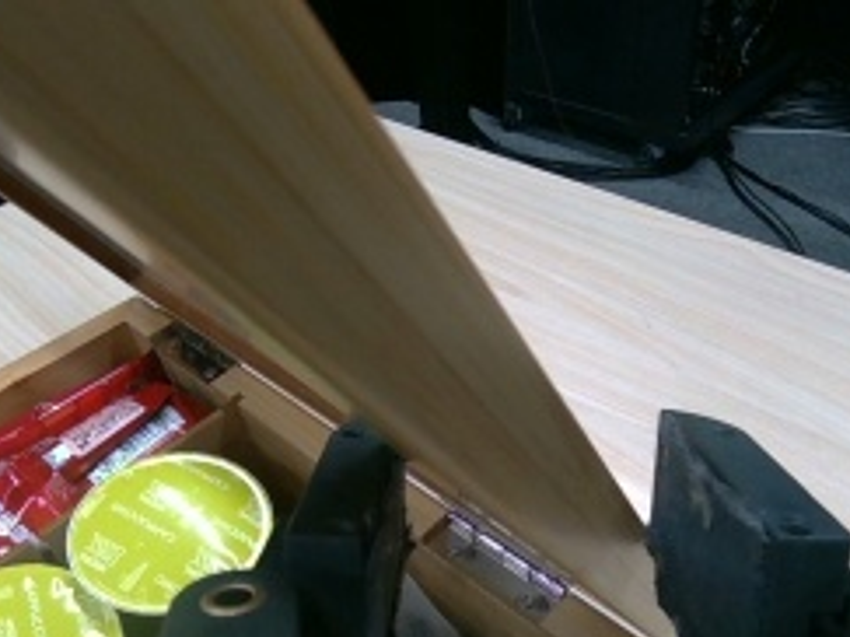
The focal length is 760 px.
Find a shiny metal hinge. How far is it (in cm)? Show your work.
Location: (494, 561)
Edge pixels: (448, 530), (554, 604)
Size in pixels = √((554 - 448)² + (604 - 530)²) = 129 px
True size ≈ 3.4 cm
Depth = focal length × true size / size in pixels = 760 × 3.4 / 129 = 20.0 cm
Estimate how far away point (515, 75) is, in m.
1.67
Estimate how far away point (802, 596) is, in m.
0.07
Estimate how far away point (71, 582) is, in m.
0.20
